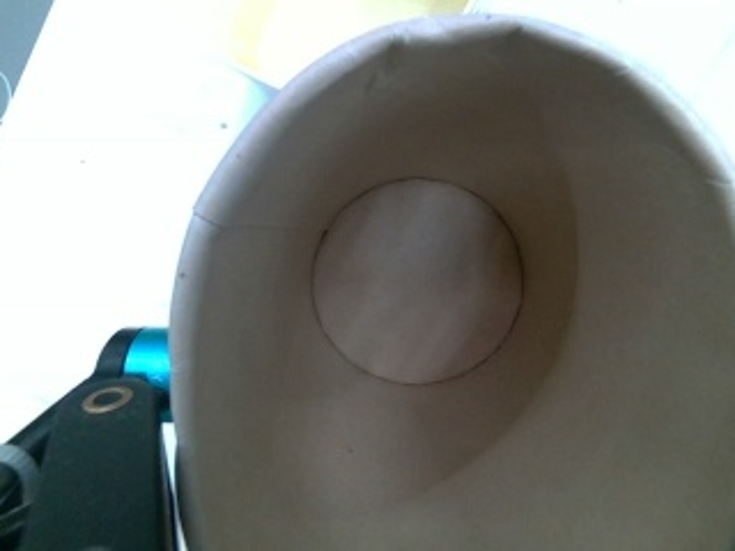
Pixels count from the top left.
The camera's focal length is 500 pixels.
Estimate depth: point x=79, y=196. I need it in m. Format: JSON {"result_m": 0.407}
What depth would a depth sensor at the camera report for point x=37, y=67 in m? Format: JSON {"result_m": 0.411}
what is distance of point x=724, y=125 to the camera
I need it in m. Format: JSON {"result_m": 0.333}
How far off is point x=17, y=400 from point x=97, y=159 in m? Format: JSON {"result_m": 0.216}
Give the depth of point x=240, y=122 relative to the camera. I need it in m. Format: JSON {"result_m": 0.381}
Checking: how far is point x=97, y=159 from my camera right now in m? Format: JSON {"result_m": 0.402}
